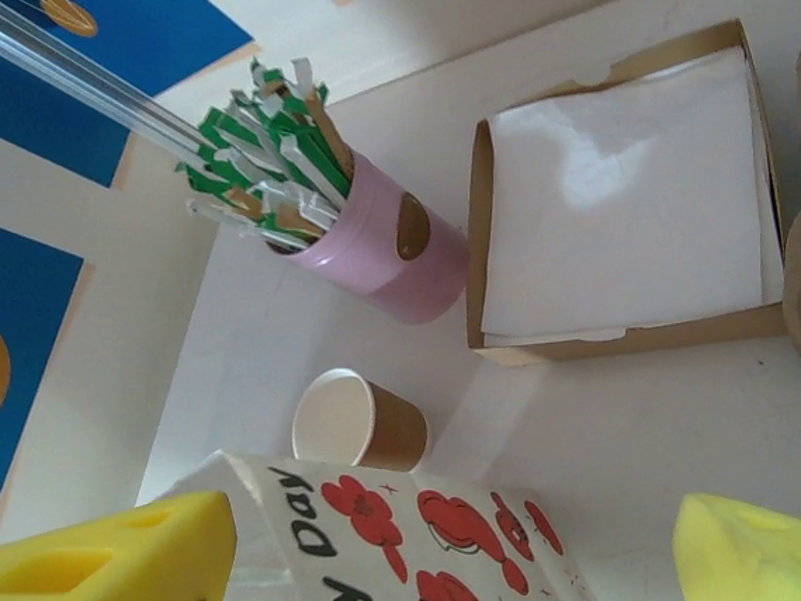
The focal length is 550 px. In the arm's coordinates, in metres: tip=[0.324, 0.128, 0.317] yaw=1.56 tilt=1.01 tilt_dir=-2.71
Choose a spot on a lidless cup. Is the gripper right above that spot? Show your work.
Lidless cup: at (357, 421)
Where the gripper would land: (741, 548)
Offset right in the image: about -0.247 m
Offset up in the image: about 0.093 m
Image right, in the arm's axes = (cos(yaw), sin(yaw)) = (cos(1.56), sin(1.56)) = (0.011, 1.000)
Image up, in the arm's axes = (-sin(yaw), cos(yaw)) = (-1.000, 0.011)
Move = offset right * image right + offset up * image up = -0.247 * (0.011, 1.000) + 0.093 * (-1.000, 0.011) = (-0.096, -0.246) m
New position = tip + move = (0.324, 0.128) + (-0.096, -0.246) = (0.228, -0.118) m
Distance to move = sqrt((-0.096)^2 + (-0.246)^2) = 0.264 m
Lined up (within 0.02 m)? 0.264 >= 0.02, so no
